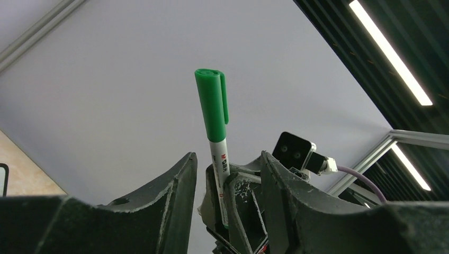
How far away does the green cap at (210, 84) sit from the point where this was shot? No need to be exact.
0.10 m

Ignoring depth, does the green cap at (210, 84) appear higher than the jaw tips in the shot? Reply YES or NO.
YES

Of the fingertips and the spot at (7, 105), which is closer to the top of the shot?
the spot at (7, 105)

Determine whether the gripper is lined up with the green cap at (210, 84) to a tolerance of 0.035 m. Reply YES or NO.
NO

